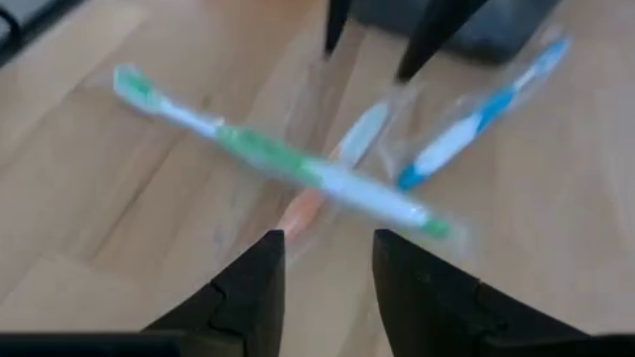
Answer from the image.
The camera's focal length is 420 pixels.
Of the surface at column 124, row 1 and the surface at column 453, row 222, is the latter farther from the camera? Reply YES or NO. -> NO
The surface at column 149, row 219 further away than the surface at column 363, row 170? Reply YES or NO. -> NO
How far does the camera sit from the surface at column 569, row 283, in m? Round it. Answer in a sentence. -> The distance between the lens and the surface at column 569, row 283 is 0.20 meters.
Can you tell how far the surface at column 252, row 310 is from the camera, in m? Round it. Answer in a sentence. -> From the lens, the surface at column 252, row 310 is about 0.06 meters away.
